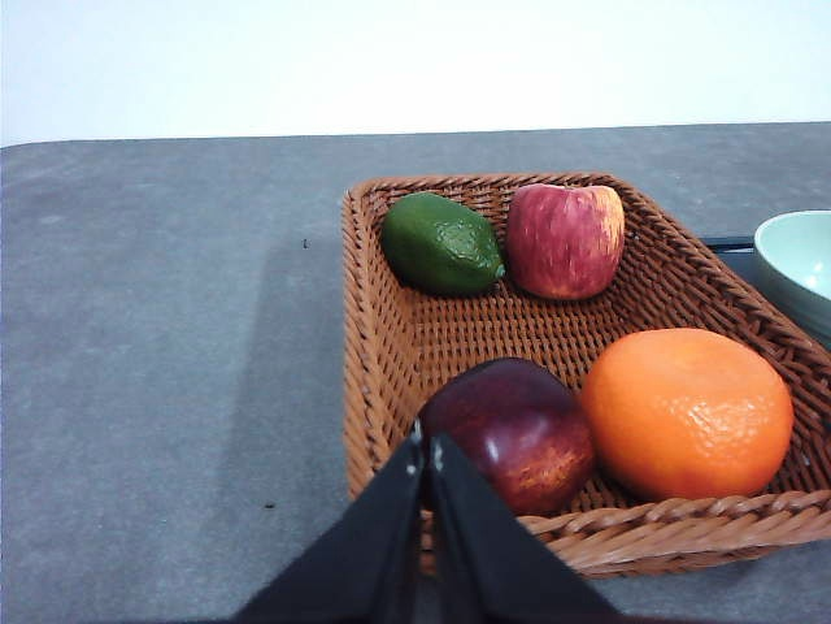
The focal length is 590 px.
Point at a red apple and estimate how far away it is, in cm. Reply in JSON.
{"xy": [565, 241], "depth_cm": 33.0}
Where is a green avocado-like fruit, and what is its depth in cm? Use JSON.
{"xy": [442, 243], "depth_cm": 34.4}
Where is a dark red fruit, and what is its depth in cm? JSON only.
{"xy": [510, 434], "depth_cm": 19.6}
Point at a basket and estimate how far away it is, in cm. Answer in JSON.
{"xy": [377, 389], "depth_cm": 21.7}
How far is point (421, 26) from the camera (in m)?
0.645
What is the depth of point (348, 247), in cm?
31.7
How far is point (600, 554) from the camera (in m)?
0.168
